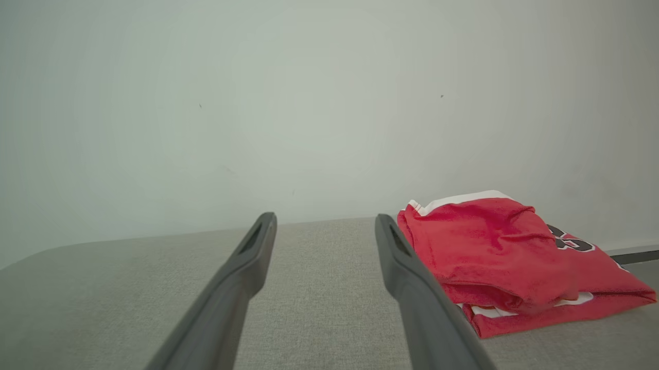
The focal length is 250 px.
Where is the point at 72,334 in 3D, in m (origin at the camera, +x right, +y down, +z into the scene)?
(-0.284, 0.148, 0.270)

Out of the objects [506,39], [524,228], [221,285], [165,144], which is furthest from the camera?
[165,144]

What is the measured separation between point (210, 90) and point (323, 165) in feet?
1.05

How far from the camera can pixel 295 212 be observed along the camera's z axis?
693 mm

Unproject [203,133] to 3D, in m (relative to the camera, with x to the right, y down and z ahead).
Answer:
(-0.307, -0.178, 0.631)

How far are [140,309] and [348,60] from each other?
0.58 m

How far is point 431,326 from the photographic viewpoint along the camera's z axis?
2.44 inches

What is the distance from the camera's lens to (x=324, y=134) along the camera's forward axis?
61.4 cm

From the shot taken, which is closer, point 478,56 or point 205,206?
point 478,56

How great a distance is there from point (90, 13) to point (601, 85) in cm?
117.9

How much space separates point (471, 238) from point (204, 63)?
25.47 inches

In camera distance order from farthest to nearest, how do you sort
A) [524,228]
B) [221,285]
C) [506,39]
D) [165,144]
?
[165,144] → [506,39] → [524,228] → [221,285]

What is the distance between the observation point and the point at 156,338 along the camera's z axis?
10.01 inches

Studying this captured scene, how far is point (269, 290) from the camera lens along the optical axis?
0.984 feet

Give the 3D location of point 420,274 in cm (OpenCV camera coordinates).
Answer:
(2.8, 2.1, 7.5)

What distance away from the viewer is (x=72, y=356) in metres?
0.24

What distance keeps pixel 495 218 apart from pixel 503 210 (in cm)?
1.2

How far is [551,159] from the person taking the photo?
1.971 feet

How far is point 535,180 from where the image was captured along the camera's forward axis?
622 millimetres

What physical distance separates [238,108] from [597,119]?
2.806 feet

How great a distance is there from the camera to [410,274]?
3.01 inches

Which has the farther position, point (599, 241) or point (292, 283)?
point (599, 241)

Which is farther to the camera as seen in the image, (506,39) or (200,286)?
(506,39)
